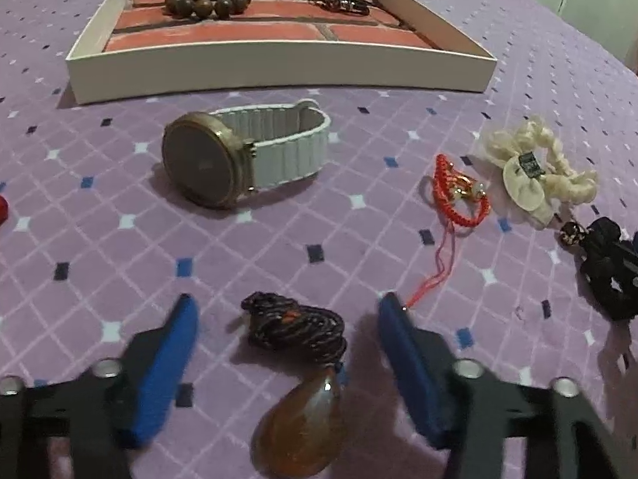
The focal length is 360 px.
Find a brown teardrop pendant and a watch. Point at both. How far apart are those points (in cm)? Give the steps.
Brown teardrop pendant: at (299, 435), depth ≈ 9.0 cm
Watch: at (218, 156), depth ≈ 14.1 cm
Difference in the image plane ≈ 9.3 cm
Depth difference = 14.1 - 9.0 = 5.1 cm
Distance = sqrt(difference in the image plane^2 + depth difference^2) = sqrt(9.3^2 + 5.1^2) = 10.6 cm
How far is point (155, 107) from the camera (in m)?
0.206
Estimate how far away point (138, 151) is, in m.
0.177
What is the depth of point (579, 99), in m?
0.324
